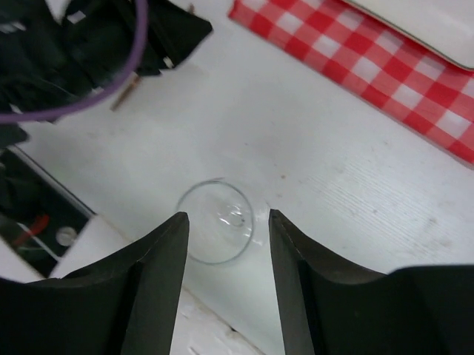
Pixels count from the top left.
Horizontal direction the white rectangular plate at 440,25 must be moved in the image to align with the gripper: left.
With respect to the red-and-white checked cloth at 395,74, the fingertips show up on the left side of the frame.
